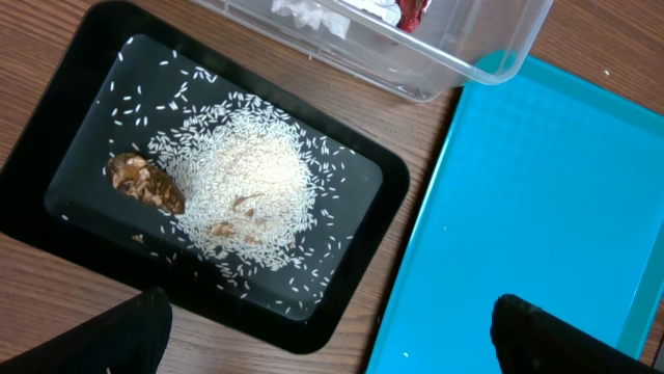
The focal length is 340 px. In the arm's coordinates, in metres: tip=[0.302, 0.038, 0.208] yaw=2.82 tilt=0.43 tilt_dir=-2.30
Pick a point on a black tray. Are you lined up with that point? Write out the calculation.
Black tray: pixel (52, 176)
Going straight down, the gripper lands at: (289, 210)
Gap right in the picture ≈ -0.189 m
Gap up in the picture ≈ 0.029 m
Picture right, in the arm's axes = (cos(yaw), sin(yaw)) = (cos(2.82), sin(2.82)) = (-0.949, 0.316)
Picture up, in the arm's axes = (-sin(yaw), cos(yaw)) = (-0.316, -0.949)
Move = gap right * picture right + gap up * picture up = -0.189 * (-0.949, 0.316) + 0.029 * (-0.316, -0.949) = (0.170, -0.087) m
New position = tip + move = (0.302, 0.038) + (0.170, -0.087) = (0.472, -0.049) m
Length of the move = sqrt(0.170^2 + (-0.087)^2) = 0.191 m
Lined up (within 0.02 m)? 0.191 >= 0.02, so no
